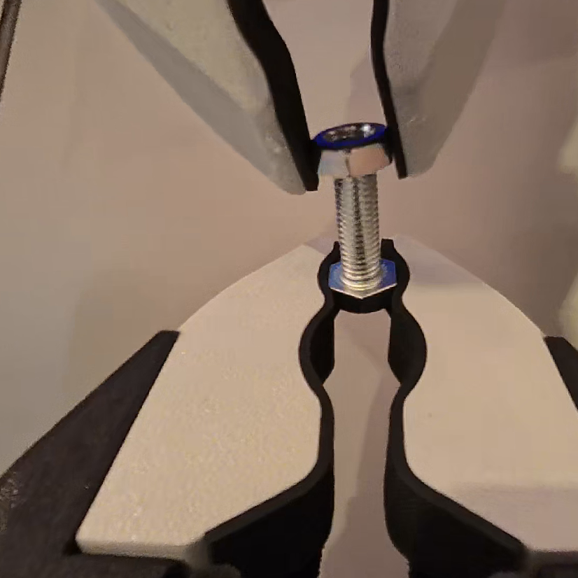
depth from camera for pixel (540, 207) About 19.9 cm
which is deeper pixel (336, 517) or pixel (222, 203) Pixel (222, 203)
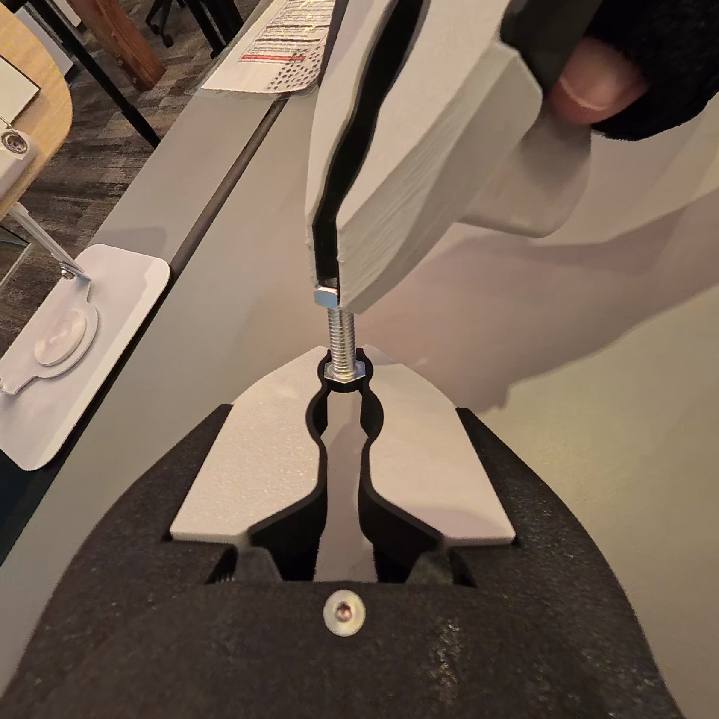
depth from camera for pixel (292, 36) About 46.1 cm
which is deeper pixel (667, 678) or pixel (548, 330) Pixel (548, 330)
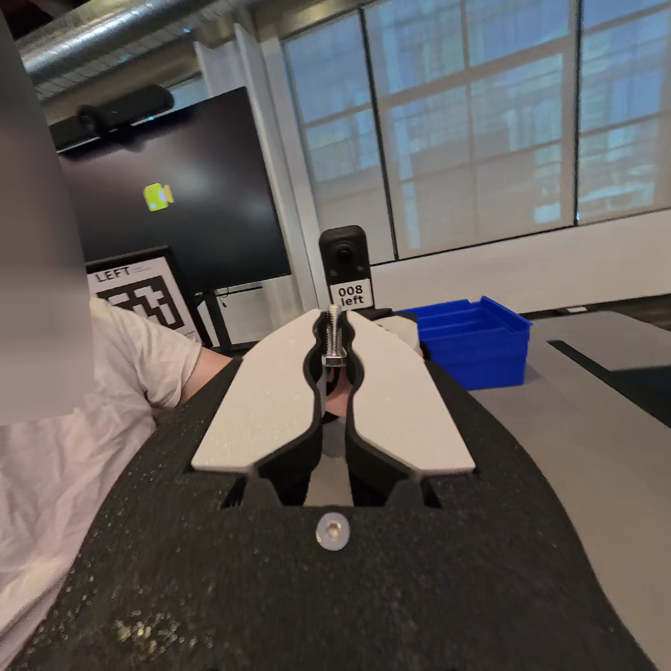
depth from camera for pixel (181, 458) About 6.4 cm
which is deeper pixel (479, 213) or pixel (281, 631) Pixel (479, 213)
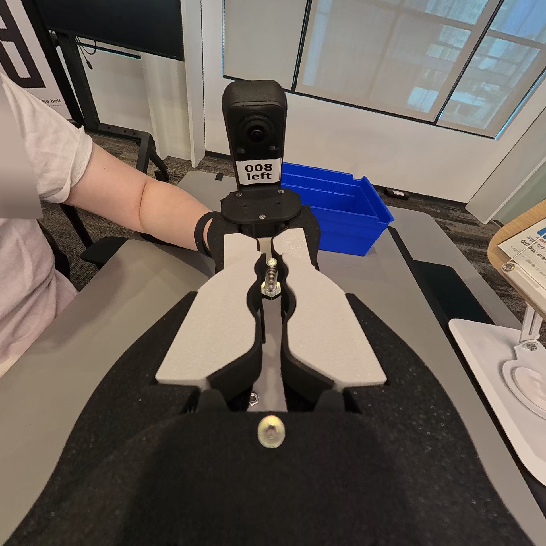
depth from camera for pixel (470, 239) About 233.8 cm
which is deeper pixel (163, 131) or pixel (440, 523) Pixel (163, 131)
